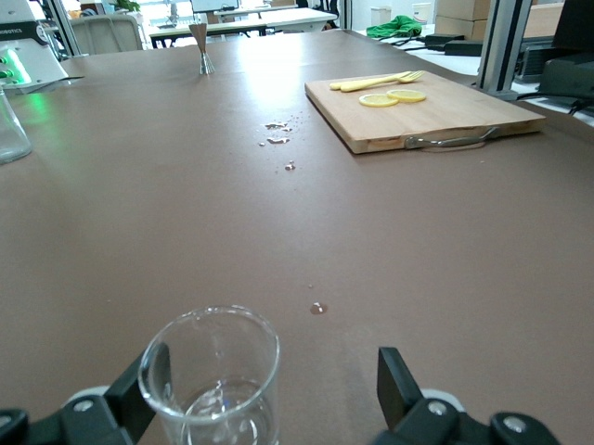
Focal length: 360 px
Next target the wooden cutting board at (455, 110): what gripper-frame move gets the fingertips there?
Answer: Travel 8.6 inches right, 6.8 inches up and 12.8 inches forward.
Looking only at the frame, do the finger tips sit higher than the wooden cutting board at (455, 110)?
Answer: No.
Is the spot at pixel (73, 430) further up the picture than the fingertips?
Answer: No.
